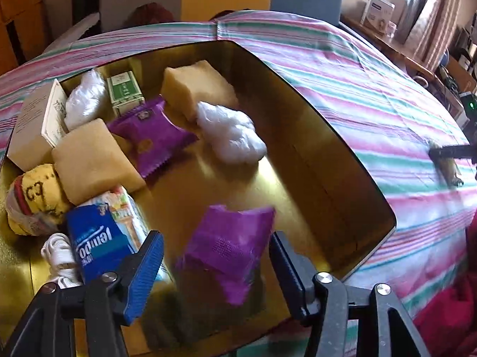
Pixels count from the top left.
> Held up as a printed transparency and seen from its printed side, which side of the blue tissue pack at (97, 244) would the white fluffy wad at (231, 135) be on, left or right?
right
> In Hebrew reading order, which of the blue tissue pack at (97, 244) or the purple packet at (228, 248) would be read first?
the purple packet
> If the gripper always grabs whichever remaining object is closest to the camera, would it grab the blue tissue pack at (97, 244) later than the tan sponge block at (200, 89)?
no
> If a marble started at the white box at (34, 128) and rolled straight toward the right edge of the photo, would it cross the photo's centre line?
yes
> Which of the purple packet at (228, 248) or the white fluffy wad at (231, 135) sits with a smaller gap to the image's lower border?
the purple packet
